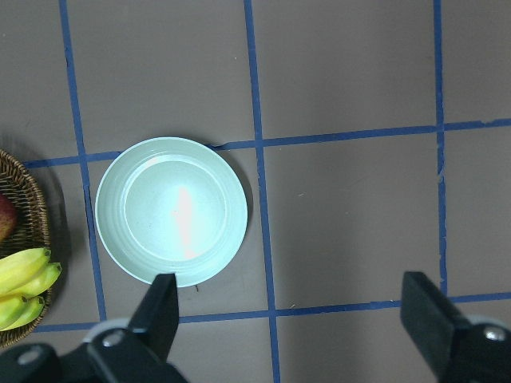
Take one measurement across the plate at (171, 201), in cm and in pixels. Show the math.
Real span ≈ 19.7 cm
Opposite edges: (95, 202), (246, 220)
Span in the image = √((246 − 95)² + (220 − 202)²) = 152 px
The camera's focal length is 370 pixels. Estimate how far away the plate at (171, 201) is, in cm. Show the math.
Depth = focal length × real span / span in the image = 370 × 19.7 / 152 = 48.0 cm
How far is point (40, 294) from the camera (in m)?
0.451
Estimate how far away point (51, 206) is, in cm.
50.9
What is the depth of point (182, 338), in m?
0.528
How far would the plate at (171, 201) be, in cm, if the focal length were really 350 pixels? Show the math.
Depth = focal length × real span / span in the image = 350 × 19.7 / 152 = 45.4 cm
